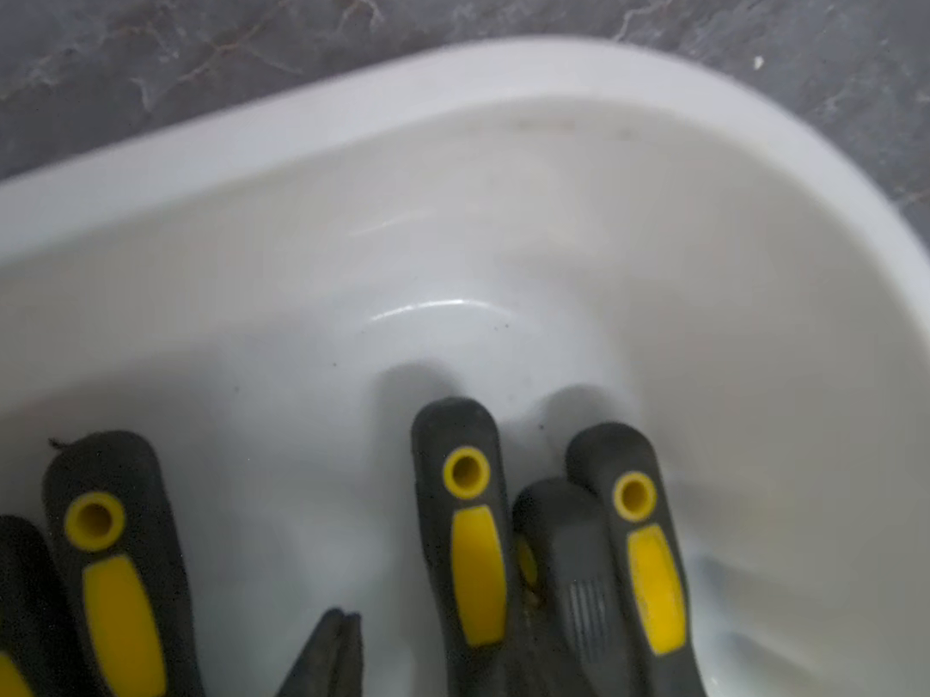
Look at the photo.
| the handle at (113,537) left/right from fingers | 1.9 inches left |
